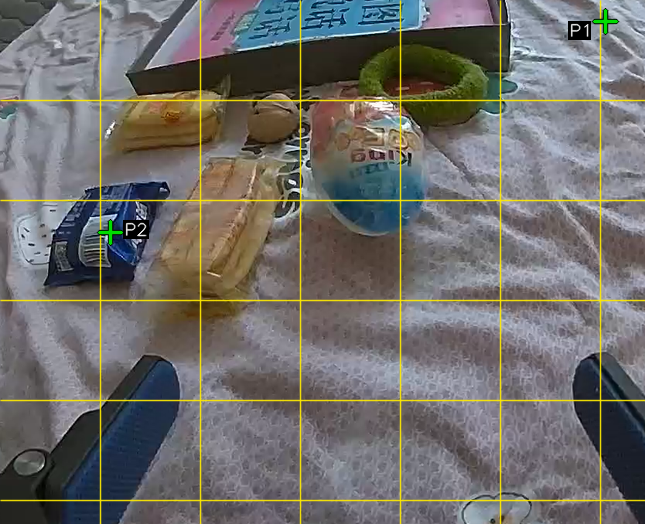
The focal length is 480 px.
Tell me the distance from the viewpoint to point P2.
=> 0.249m
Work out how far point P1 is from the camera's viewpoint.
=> 0.292m
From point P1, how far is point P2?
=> 0.386m
